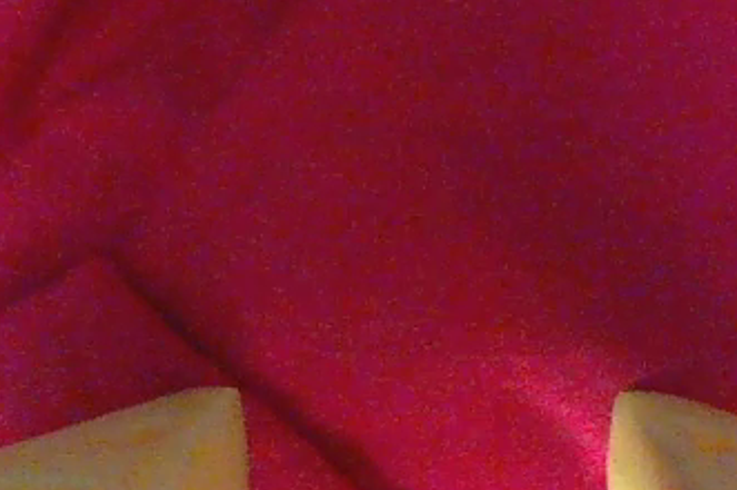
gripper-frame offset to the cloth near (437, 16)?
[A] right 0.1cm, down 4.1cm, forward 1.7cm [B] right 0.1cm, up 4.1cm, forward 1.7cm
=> [B]
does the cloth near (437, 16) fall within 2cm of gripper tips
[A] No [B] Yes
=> [A]
